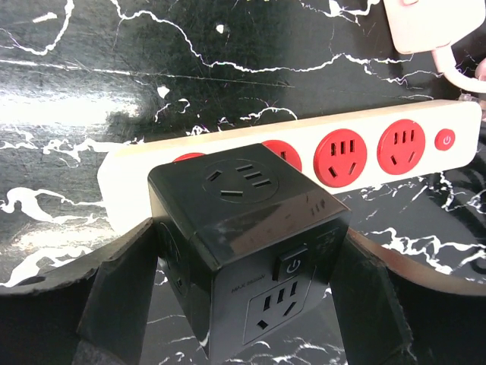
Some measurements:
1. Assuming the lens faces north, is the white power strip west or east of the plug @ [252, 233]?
west
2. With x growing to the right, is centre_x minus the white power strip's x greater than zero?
yes
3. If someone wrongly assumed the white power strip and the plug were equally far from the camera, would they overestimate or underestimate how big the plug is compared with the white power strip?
overestimate
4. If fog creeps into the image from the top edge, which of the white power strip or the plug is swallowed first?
the white power strip
